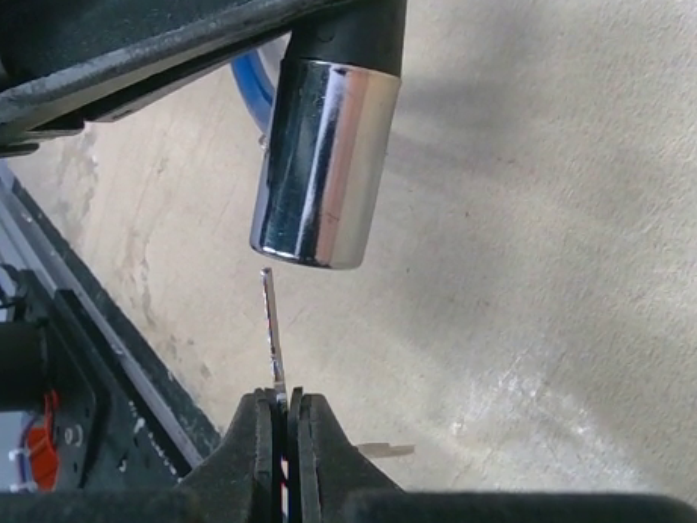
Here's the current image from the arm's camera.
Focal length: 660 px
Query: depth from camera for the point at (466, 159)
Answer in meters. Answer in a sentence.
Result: Along the camera's viewing axis, the point at (466, 159) is 0.194 meters out.
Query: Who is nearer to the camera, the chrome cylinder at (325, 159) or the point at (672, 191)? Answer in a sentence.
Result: For the chrome cylinder at (325, 159) versus the point at (672, 191), closer to the camera is the chrome cylinder at (325, 159).
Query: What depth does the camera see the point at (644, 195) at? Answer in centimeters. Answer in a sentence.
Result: The point at (644, 195) has a depth from the camera of 15.5 centimeters.
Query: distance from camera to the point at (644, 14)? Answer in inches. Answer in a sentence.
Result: The point at (644, 14) has a depth from the camera of 6.2 inches.
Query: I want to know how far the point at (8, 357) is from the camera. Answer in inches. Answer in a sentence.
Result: The camera is separated from the point at (8, 357) by 16.2 inches.
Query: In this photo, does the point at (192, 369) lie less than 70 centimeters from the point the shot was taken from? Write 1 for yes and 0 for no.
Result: 1
